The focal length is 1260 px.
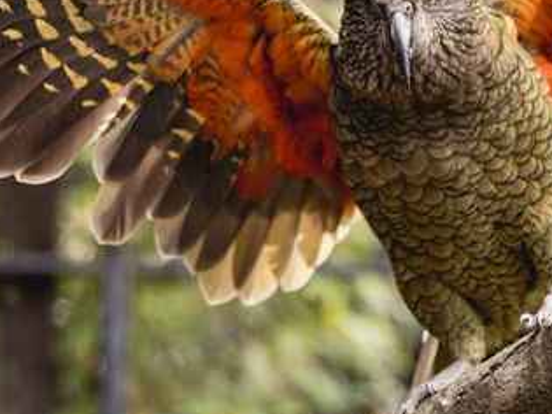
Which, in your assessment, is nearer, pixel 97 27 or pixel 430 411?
pixel 430 411

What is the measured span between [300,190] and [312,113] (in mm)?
286

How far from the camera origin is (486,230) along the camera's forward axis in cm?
275

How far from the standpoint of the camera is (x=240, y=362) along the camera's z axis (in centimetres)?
578

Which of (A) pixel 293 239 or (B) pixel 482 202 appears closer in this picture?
(B) pixel 482 202

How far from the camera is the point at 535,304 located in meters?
2.86

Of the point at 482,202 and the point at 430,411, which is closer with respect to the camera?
the point at 430,411

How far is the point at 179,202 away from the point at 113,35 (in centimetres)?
46

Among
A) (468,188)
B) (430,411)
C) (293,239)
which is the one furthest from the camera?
(293,239)

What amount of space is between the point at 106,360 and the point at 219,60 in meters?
1.88

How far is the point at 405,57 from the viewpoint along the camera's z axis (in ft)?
8.10

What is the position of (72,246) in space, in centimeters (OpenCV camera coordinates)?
(-92, 18, 583)

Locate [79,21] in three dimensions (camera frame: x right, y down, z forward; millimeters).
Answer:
(-435, -412, 2828)

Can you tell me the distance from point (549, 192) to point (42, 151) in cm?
115

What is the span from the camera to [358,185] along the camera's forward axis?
110 inches

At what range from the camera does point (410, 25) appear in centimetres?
253

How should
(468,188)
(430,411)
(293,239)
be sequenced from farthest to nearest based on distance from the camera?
(293,239)
(468,188)
(430,411)

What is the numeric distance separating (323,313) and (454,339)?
2667 millimetres

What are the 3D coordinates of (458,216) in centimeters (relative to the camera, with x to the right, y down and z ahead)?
(40, 2, 272)

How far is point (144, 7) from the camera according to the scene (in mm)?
2772

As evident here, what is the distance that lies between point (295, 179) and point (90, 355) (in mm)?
2720

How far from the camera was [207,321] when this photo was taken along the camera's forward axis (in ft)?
19.1

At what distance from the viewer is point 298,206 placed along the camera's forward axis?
10.4 ft
